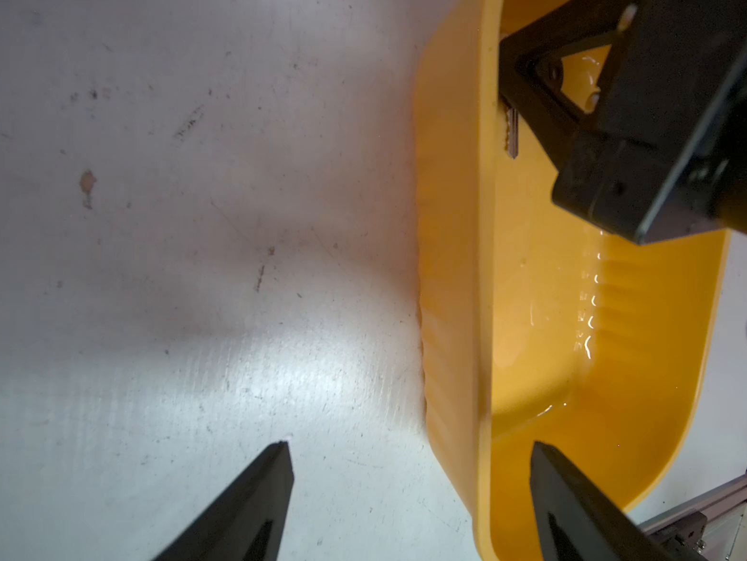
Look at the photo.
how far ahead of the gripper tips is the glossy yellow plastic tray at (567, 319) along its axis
Roughly 12.1cm.
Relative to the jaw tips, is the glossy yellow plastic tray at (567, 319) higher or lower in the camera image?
In the camera image, the glossy yellow plastic tray at (567, 319) appears higher than the jaw tips.
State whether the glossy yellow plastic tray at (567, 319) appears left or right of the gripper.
The answer is right.
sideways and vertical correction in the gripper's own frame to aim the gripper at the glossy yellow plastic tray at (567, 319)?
It's 10.9cm to the right and 3.2cm down.
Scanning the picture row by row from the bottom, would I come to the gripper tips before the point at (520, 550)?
No.
